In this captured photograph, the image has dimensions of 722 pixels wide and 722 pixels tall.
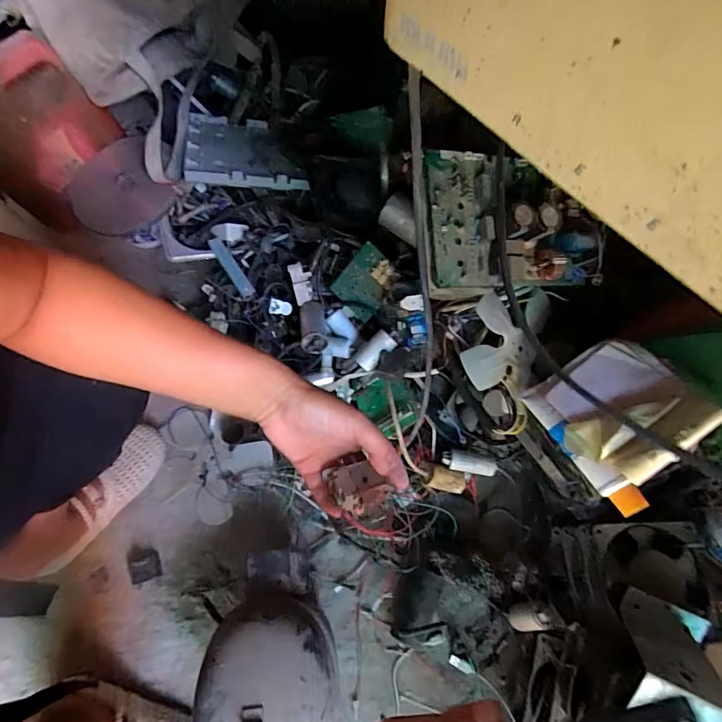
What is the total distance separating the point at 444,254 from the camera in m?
0.50

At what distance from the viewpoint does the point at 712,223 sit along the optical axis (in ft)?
0.38

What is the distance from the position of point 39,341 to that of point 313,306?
1.174 feet

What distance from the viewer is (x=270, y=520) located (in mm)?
647

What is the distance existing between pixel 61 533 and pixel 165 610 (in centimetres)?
17.8

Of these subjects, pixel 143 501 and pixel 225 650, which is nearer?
pixel 225 650

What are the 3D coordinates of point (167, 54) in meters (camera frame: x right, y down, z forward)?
(-0.294, -0.467, 0.666)

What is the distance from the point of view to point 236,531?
64.7 centimetres

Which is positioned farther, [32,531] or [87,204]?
[87,204]

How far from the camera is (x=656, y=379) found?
16.72 inches

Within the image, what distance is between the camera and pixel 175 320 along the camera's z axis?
34.6 cm

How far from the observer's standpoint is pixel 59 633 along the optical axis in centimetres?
61.4

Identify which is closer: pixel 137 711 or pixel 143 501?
pixel 137 711

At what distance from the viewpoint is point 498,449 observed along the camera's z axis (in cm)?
62.4

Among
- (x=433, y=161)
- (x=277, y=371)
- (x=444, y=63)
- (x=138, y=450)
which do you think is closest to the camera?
(x=444, y=63)

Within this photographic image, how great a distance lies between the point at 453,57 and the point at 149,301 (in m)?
0.28

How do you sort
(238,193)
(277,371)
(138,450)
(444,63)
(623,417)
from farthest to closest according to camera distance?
(238,193) → (138,450) → (623,417) → (277,371) → (444,63)

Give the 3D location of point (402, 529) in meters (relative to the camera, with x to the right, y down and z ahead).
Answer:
(0.060, 0.241, 0.625)

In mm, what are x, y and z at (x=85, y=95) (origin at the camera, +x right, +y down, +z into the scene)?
(-406, -392, 644)

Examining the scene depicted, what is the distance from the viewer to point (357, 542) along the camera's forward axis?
62.8cm

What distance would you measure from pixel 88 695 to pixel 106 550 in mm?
175

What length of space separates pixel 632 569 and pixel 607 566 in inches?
1.05

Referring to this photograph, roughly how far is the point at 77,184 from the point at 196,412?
17.10 inches
